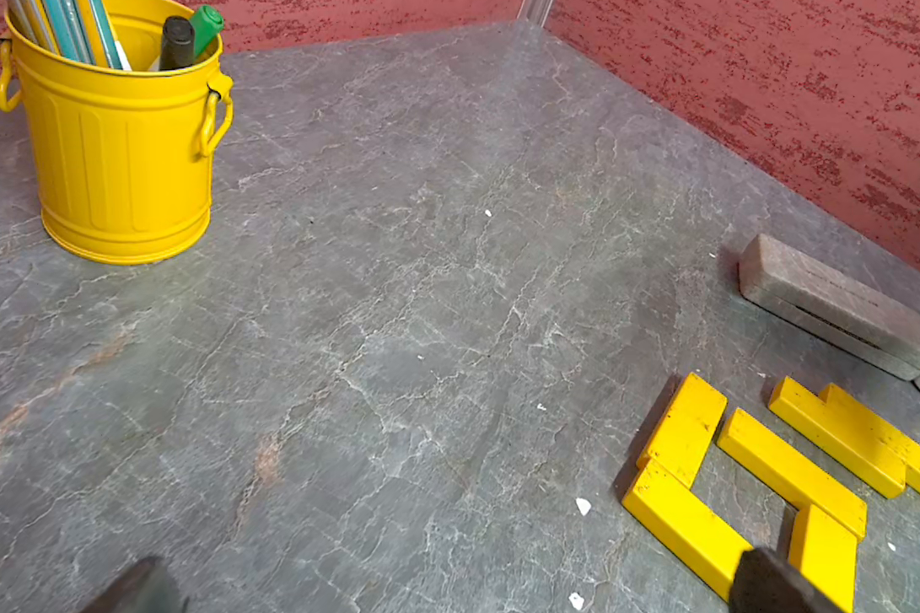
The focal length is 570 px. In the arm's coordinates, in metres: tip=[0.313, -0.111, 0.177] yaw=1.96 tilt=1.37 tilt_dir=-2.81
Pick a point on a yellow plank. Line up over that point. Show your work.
Yellow plank: at (768, 457)
Where the gripper would land: below the image
Error right in the image ≈ 0.256 m
Error up in the image ≈ 0.168 m
Image right, in the arm's axes = (cos(yaw), sin(yaw)) = (cos(1.96), sin(1.96)) = (-0.379, 0.925)
Image up, in the arm's axes = (-sin(yaw), cos(yaw)) = (-0.925, -0.379)
Move = error right × image right + error up × image up = 0.256 × (-0.379, 0.925) + 0.168 × (-0.925, -0.379) = (-0.252, 0.173) m
Goal = tip + move = (0.313, -0.111) + (-0.252, 0.173) = (0.061, 0.062) m
Length of the move = √((-0.252)² + 0.173²) = 0.306 m
Already lined up (within 0.02 m)? 0.306 ≥ 0.02, so no
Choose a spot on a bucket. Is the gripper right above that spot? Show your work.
Bucket: at (127, 137)
Where the gripper would land: below the image
Error right in the image ≈ -0.149 m
Error up in the image ≈ 0.214 m
Image right, in the arm's axes = (cos(yaw), sin(yaw)) = (cos(1.96), sin(1.96)) = (-0.379, 0.925)
Image up, in the arm's axes = (-sin(yaw), cos(yaw)) = (-0.925, -0.379)
Move = error right × image right + error up × image up = -0.149 × (-0.379, 0.925) + 0.214 × (-0.925, -0.379) = (-0.141, -0.219) m
Goal = tip + move = (0.313, -0.111) + (-0.141, -0.219) = (0.172, -0.330) m
Length of the move = √((-0.141)² + (-0.219)²) = 0.260 m
Lined up (within 0.02 m)? 0.260 ≥ 0.02, so no
